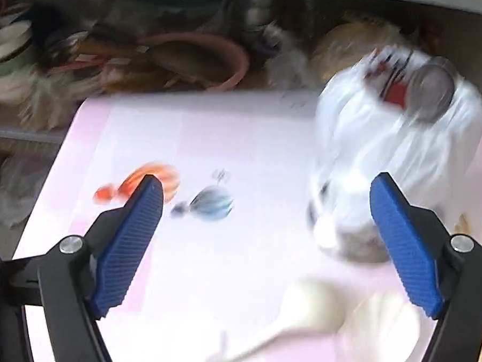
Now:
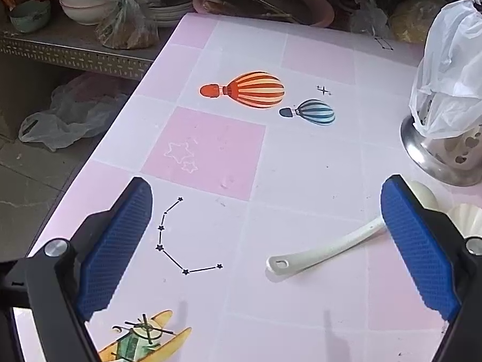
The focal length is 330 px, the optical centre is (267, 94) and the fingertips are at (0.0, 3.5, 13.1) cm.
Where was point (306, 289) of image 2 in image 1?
out of view
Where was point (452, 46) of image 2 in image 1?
[337, 137]
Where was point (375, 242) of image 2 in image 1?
[273, 348]
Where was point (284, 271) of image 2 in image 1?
out of view
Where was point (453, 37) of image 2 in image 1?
[337, 126]
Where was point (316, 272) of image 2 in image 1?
out of view
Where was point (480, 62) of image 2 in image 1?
[372, 154]
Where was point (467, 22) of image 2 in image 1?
[352, 108]
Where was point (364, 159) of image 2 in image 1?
[263, 253]
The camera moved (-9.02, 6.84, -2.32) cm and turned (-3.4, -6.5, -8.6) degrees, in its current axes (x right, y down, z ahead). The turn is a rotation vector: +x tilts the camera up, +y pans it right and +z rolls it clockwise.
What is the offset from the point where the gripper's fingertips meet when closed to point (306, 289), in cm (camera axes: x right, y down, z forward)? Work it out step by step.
Match in image 1: out of view, so can't triangulate
Estimated depth ≈ 20.4 cm
Right of the camera ≈ 2.8 cm
Down from the camera ≈ 13.9 cm
Offset = (right, down, depth) - fingertips = (2.8, 13.9, 20.4) - (0.0, 3.5, 13.1) = (2.8, 10.4, 7.3) cm
Between the fingers? no
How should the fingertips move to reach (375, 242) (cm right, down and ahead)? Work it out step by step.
Match in image 1: (273, 348)
Lens distortion: too large to triangulate
Estimated depth ≈ 24.2 cm
Right of the camera ≈ 8.9 cm
Down from the camera ≈ 12.1 cm
Offset = (right, down, depth) - fingertips = (8.9, 12.1, 24.2) - (0.0, 3.5, 13.1) = (8.9, 8.6, 11.1) cm
Between the fingers? no
